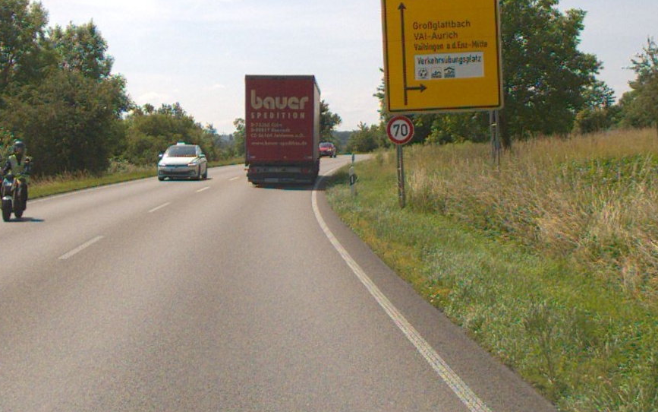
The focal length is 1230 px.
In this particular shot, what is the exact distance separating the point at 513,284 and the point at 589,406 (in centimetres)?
502

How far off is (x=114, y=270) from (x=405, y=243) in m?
5.44

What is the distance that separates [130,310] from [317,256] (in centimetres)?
616

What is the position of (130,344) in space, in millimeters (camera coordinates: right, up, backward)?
(-1515, -1009, -9350)

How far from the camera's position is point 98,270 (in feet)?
48.8

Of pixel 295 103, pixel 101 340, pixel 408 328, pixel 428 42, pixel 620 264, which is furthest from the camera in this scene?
pixel 295 103

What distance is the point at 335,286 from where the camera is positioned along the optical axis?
1381 centimetres

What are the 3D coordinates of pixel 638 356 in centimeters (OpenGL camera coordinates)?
(220, -101, -897)

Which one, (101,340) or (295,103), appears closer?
(101,340)

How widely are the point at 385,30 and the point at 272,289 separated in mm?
14313

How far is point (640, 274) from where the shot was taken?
13234 mm

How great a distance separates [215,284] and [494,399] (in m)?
6.35

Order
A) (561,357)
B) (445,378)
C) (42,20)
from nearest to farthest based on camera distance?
(445,378) < (561,357) < (42,20)

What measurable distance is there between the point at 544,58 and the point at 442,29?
32870mm

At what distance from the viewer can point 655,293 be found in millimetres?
11328

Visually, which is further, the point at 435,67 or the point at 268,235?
the point at 435,67

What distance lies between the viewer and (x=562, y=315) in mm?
10042

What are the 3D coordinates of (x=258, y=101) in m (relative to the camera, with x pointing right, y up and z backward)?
(-2.55, 3.59, -44.09)

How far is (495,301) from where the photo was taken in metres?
11.3

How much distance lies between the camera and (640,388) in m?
7.25

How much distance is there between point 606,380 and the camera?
318 inches

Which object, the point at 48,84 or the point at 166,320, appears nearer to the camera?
the point at 166,320

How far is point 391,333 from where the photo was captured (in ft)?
34.1
